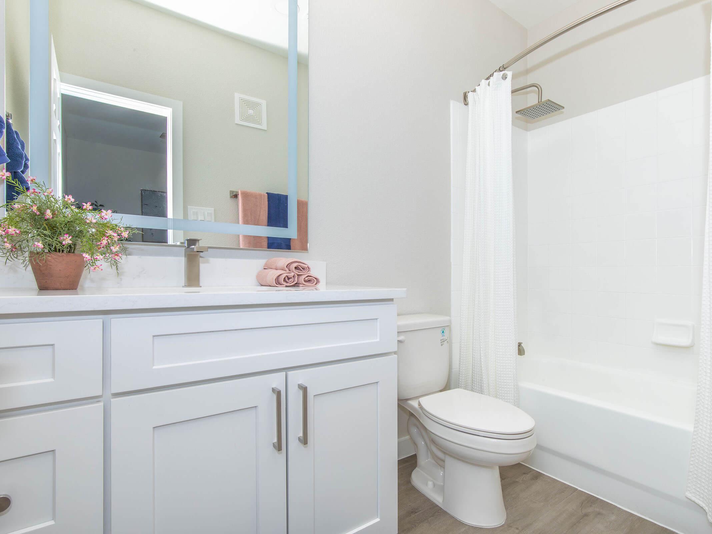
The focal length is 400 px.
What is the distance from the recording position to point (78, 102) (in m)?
1.27

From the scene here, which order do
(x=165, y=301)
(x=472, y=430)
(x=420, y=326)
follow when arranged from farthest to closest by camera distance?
(x=420, y=326) > (x=472, y=430) > (x=165, y=301)

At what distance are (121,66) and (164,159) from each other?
31 centimetres

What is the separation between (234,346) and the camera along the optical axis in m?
1.04

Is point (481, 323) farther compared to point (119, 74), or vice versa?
point (481, 323)

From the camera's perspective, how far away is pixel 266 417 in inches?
42.0

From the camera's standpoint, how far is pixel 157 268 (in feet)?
4.47

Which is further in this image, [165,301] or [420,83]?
[420,83]

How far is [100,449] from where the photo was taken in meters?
0.86

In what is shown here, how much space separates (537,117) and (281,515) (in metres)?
2.26

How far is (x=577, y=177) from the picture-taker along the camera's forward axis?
7.69 feet

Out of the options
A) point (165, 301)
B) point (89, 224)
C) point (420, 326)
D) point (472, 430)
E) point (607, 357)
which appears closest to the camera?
point (165, 301)

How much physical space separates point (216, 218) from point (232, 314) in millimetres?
571

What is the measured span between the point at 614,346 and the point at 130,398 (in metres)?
2.27

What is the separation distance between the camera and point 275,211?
1.61 meters

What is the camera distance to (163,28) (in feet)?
4.63

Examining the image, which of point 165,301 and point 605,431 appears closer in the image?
point 165,301

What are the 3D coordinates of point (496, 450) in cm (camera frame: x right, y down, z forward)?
(48, 63, 136)

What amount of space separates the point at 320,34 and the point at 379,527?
6.23 ft

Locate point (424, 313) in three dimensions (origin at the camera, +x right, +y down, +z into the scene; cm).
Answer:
(35, 24, 205)

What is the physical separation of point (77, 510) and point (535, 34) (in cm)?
324

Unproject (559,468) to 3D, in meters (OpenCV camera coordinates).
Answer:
(0.93, 0.91, 1.80)

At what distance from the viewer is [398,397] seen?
177 centimetres
